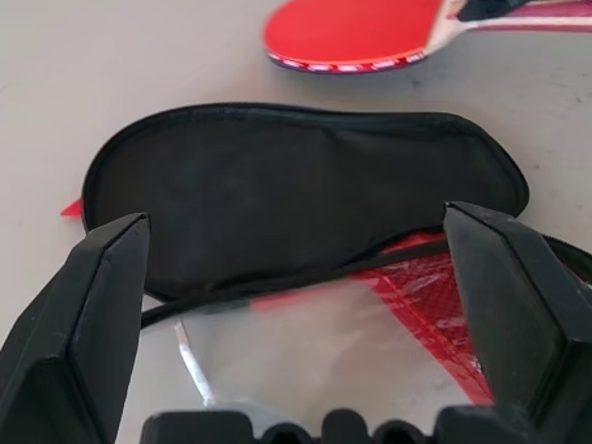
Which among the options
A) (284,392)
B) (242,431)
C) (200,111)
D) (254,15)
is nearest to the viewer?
(242,431)

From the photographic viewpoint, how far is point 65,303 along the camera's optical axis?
0.268 feet

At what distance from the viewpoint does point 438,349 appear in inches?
9.04

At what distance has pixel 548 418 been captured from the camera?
0.270 feet

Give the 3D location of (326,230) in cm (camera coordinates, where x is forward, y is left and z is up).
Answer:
(31.4, -1.8, -0.5)

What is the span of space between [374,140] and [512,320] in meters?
0.286

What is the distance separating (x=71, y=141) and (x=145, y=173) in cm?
9.2

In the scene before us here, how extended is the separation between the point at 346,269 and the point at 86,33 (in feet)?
1.333

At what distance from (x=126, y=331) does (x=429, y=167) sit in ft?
0.923

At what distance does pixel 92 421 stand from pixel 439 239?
236mm

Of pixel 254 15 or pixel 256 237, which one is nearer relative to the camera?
pixel 256 237

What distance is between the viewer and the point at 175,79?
454 millimetres

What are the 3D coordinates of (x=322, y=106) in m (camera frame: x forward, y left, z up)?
(0.418, -0.021, 0.094)

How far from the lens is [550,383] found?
0.079 metres

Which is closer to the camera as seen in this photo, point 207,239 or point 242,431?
point 242,431

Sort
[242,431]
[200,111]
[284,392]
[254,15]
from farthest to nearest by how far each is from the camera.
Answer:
[254,15] → [200,111] → [284,392] → [242,431]

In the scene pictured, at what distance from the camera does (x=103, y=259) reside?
0.307 feet

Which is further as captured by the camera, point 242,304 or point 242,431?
point 242,304

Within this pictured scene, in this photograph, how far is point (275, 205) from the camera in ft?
1.082

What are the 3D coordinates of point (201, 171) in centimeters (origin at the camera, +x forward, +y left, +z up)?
(35.3, 6.5, 3.5)

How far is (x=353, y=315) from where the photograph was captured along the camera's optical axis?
28.5cm

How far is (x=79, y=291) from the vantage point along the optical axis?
0.084 metres

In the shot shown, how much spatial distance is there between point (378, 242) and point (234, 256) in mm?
84
